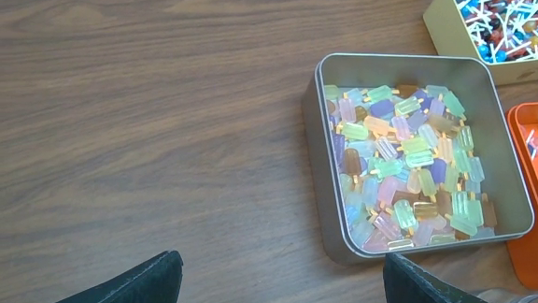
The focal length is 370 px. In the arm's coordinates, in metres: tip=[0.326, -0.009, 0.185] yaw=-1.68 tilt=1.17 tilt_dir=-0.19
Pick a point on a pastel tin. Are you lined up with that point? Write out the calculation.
Pastel tin: pixel (324, 189)
Spot straight below the gripper: (251, 291)
Gap right in the image ≈ 0.059 m
Gap up in the image ≈ 0.087 m
Image right, in the arm's axes = (cos(yaw), sin(yaw)) = (cos(-1.68), sin(-1.68)) = (-0.109, -0.994)
Image up, in the arm's axes = (-sin(yaw), cos(yaw)) = (0.994, -0.109)
Move = gap right × image right + gap up × image up = 0.059 × (-0.109, -0.994) + 0.087 × (0.994, -0.109) = (0.080, -0.068) m
Goal = tip + move = (0.326, -0.009) + (0.080, -0.068) = (0.406, -0.077) m
Distance to move = √(0.080² + (-0.068)²) = 0.105 m
Lined up (within 0.02 m)? 0.105 ≥ 0.02, so no
